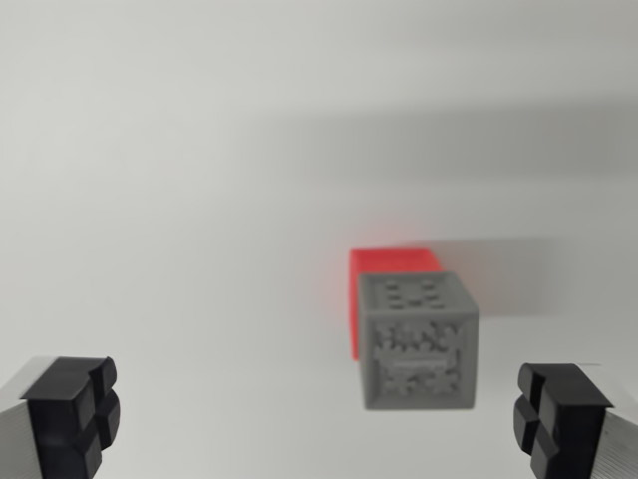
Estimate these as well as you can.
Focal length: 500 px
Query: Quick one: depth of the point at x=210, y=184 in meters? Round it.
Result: Approximately 0.33 metres
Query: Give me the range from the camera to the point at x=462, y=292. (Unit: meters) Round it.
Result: Approximately 0.26 metres
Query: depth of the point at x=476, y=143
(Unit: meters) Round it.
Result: Approximately 0.32 metres
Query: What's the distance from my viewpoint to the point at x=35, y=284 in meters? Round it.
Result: Approximately 0.35 metres
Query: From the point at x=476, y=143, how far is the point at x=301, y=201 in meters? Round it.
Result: Approximately 0.12 metres
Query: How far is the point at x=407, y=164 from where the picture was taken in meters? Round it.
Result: Approximately 0.32 metres
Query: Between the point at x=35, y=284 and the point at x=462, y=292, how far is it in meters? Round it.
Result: Approximately 0.28 metres
